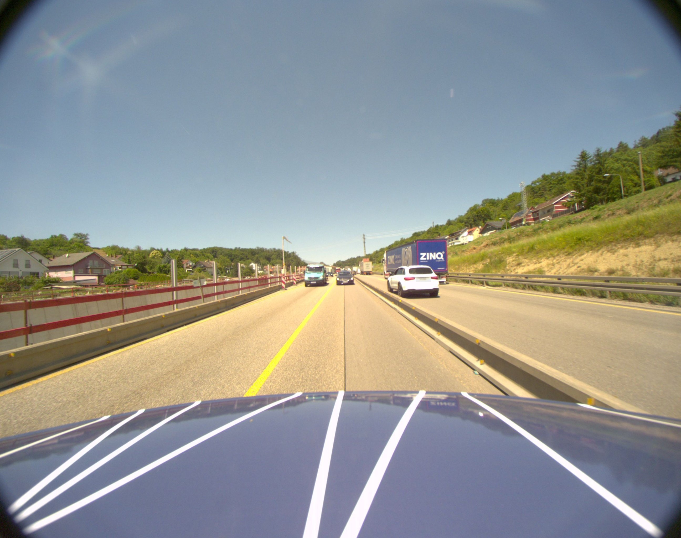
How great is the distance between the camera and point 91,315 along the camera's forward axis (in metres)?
30.2

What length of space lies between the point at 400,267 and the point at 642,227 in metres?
16.4

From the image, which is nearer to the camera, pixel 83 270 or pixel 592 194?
pixel 592 194

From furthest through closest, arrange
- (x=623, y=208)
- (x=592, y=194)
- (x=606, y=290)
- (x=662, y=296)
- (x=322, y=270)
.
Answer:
(x=592, y=194) > (x=623, y=208) > (x=322, y=270) > (x=606, y=290) > (x=662, y=296)

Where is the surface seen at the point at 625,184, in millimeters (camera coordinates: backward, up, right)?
(-43800, 15926, 51939)

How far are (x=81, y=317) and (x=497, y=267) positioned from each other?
47420 millimetres

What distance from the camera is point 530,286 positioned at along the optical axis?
41.4ft

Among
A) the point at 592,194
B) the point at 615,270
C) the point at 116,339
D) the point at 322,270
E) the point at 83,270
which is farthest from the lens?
the point at 83,270

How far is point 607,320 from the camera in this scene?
6705 mm

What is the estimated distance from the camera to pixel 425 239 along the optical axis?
1879 cm

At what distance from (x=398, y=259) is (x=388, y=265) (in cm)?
564

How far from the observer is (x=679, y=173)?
178ft

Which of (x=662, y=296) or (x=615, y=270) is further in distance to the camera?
(x=615, y=270)

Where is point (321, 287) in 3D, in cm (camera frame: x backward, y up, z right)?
(-2336, -155, -199)

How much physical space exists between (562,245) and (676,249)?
7.26 meters

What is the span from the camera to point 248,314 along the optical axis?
973 cm

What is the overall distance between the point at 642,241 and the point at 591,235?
3.59 meters

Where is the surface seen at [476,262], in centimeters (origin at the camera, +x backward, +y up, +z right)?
(-2792, 107, 1577)

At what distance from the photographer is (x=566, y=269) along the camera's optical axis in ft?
52.0

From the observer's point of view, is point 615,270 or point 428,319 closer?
point 428,319

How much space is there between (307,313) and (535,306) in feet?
28.9

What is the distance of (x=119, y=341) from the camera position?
534 cm

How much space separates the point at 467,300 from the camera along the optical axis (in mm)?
11072
